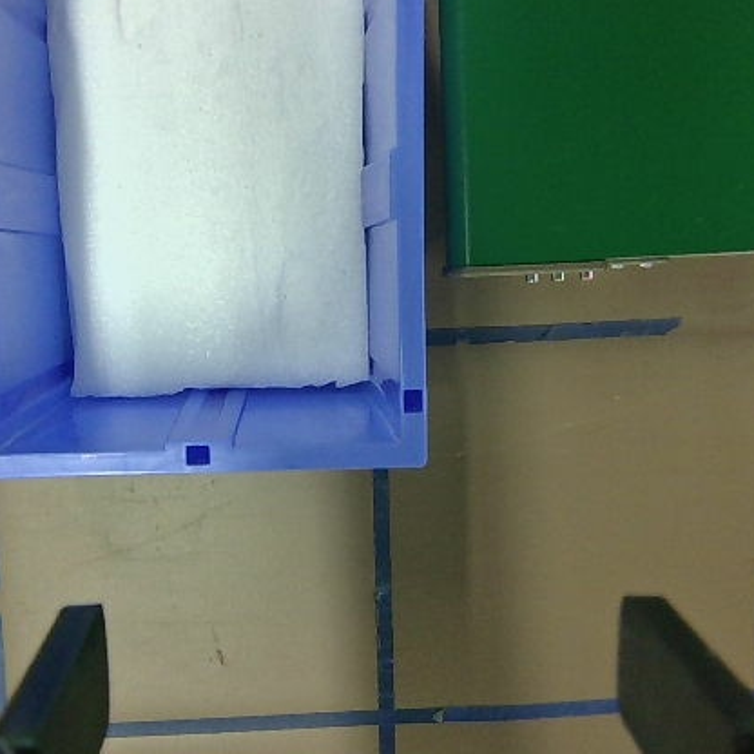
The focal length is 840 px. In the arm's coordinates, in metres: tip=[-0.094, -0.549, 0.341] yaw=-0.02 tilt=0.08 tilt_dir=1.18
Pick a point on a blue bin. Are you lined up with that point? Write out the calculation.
Blue bin: at (26, 428)
Going straight down, the gripper lands at: (307, 418)
Gap right in the image: about -0.135 m
Gap up in the image: about -0.002 m
Image right, in the arm's axes = (cos(yaw), sin(yaw)) = (cos(-0.02), sin(-0.02)) = (1.000, -0.020)
Image up, in the arm's axes = (-sin(yaw), cos(yaw)) = (0.020, 1.000)
Move = gap right * image right + gap up * image up = -0.135 * (1.000, -0.020) + (-0.002) * (0.020, 1.000) = (-0.135, 0.001) m
Target = tip + move = (-0.094, -0.549) + (-0.135, 0.001) = (-0.229, -0.548) m
Length of the move = sqrt((-0.135)^2 + 0.001^2) = 0.135 m
Lined up (within 0.02 m)? 0.135 >= 0.02, so no
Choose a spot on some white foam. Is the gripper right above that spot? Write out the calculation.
White foam: at (207, 33)
Going straight down, the gripper lands at: (307, 418)
Gap right in the image: about -0.048 m
Gap up in the image: about 0.203 m
Image right, in the arm's axes = (cos(yaw), sin(yaw)) = (cos(-0.02), sin(-0.02)) = (1.000, -0.020)
Image up, in the arm's axes = (-sin(yaw), cos(yaw)) = (0.020, 1.000)
Move = gap right * image right + gap up * image up = -0.048 * (1.000, -0.020) + 0.203 * (0.020, 1.000) = (-0.044, 0.204) m
Target = tip + move = (-0.094, -0.549) + (-0.044, 0.204) = (-0.138, -0.345) m
Length of the move = sqrt((-0.044)^2 + 0.204^2) = 0.209 m
Lined up (within 0.02 m)? 0.209 >= 0.02, so no
